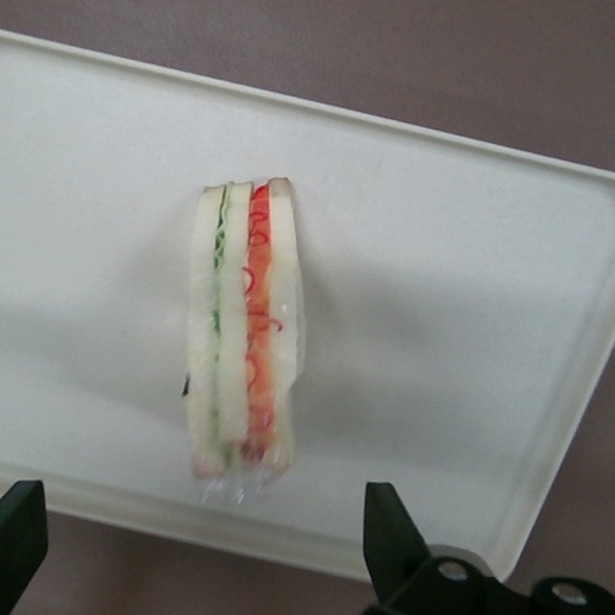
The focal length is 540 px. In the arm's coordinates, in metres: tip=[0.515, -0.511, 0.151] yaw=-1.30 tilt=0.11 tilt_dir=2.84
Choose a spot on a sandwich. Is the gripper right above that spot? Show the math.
Sandwich: pixel (248, 329)
Going straight down, the gripper lands at: (232, 388)
Offset right in the picture ≈ 0.007 m
Offset up in the picture ≈ 0.026 m
Picture right, in the arm's axes = (cos(yaw), sin(yaw)) = (cos(-1.30), sin(-1.30)) = (0.267, -0.964)
Picture up, in the arm's axes = (-sin(yaw), cos(yaw)) = (0.964, 0.267)
Move = offset right × picture right + offset up × picture up = 0.007 × (0.267, -0.964) + 0.026 × (0.964, 0.267) = (0.027, 0.000) m
Target = tip + move = (0.515, -0.511) + (0.027, 0.000) = (0.542, -0.511) m
Distance to move = √(0.027² + 0.000²) = 0.027 m
Lined up (within 0.02 m)? 0.027 ≥ 0.02, so no
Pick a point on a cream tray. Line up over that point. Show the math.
Cream tray: pixel (51, 225)
Going straight down, the gripper lands at: (232, 388)
Offset right in the picture ≈ -0.103 m
Offset up in the picture ≈ 0.067 m
Picture right, in the arm's axes = (cos(yaw), sin(yaw)) = (cos(-1.30), sin(-1.30)) = (0.267, -0.964)
Picture up, in the arm's axes = (-sin(yaw), cos(yaw)) = (0.964, 0.267)
Move = offset right × picture right + offset up × picture up = -0.103 × (0.267, -0.964) + 0.067 × (0.964, 0.267) = (0.037, 0.117) m
Target = tip + move = (0.515, -0.511) + (0.037, 0.117) = (0.552, -0.394) m
Distance to move = √(0.037² + 0.117²) = 0.123 m
Lined up already (within 0.02 m)? 0.123 ≥ 0.02, so no
